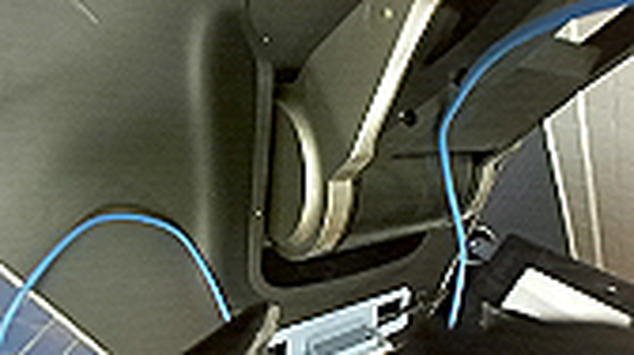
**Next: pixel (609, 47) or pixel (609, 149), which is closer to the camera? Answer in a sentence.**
Of pixel (609, 47) and pixel (609, 149), the lower depth value goes to pixel (609, 47).

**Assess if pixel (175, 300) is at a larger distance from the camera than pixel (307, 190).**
Yes.

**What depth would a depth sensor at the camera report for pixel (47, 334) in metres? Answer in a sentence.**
As far as I can tell, pixel (47, 334) is 0.525 m from the camera.

